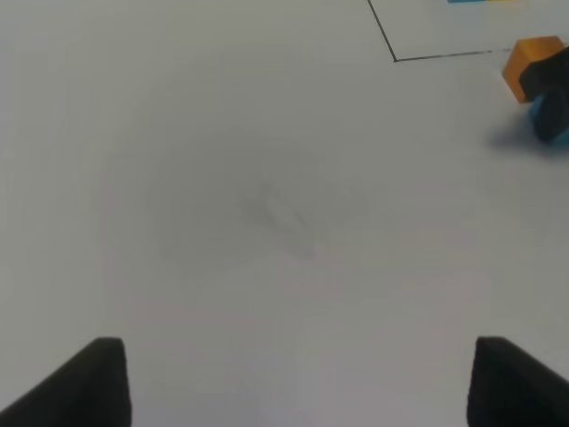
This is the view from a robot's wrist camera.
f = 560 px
- Given the orange block at column 517, row 66 and pixel column 220, row 369, return the one farther from the camera.
1) pixel column 220, row 369 2) the orange block at column 517, row 66
- 2
- Along the viewing direction, how far away is pixel column 132, row 154?
1) 240mm 2) 126mm 3) 455mm
- 3
- Taking depth into account, what's the distance between the orange block at column 517, row 66 and pixel column 291, row 359?
1) 671mm 2) 163mm 3) 331mm 4) 81mm
- 3
- Estimate the real-world distance between pixel column 410, row 373 and pixel column 220, row 369.
1) 223mm 2) 122mm
- 2
- Going by depth from the camera, is pixel column 515, row 176 the nearer one relative to pixel column 291, row 359?
1) Yes 2) No
- 2
- What's the 3D distance pixel column 323, row 303 to pixel column 503, row 301?
1) 575mm 2) 269mm 3) 126mm 4) 1230mm
- 3
- In the actual world, pixel column 132, row 154 is how far from pixel column 515, row 176?
1) 663mm 2) 145mm 3) 1416mm 4) 310mm
- 4
- Depth estimate for pixel column 323, row 303, please.
1) 243mm 2) 387mm
- 2
